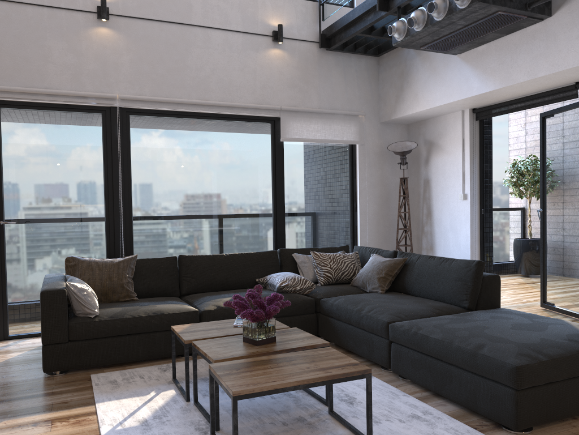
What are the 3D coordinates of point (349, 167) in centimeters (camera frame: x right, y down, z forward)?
(69, -66, 571)

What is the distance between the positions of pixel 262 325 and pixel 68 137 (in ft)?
9.56

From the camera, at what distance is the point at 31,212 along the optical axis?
173 inches

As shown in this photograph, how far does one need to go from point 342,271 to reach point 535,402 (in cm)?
235

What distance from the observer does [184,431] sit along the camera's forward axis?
96.4 inches

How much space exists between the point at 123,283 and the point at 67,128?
5.19 ft

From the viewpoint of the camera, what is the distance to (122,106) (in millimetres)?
4615

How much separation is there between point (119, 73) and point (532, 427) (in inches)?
166

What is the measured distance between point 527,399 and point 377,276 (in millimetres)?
1946

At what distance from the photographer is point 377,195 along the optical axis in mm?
5788

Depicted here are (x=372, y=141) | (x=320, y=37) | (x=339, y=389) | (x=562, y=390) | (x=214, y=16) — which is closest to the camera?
(x=562, y=390)

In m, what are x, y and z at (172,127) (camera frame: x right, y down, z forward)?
(-1.14, -0.95, 4.89)

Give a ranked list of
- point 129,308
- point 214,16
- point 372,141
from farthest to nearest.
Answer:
point 372,141 → point 214,16 → point 129,308

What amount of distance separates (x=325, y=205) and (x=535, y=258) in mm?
3865

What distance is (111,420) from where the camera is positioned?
8.51 feet

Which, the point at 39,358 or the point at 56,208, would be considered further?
the point at 56,208

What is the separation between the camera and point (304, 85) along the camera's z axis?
537 cm

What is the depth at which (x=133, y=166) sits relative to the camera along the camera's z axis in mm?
4744

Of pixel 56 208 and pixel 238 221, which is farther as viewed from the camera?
pixel 238 221

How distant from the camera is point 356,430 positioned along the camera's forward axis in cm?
238

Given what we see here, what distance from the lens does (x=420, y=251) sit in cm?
580

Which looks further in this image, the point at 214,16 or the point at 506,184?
the point at 506,184

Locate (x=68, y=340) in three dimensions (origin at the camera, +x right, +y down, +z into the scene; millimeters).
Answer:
(-1496, 777, 3398)
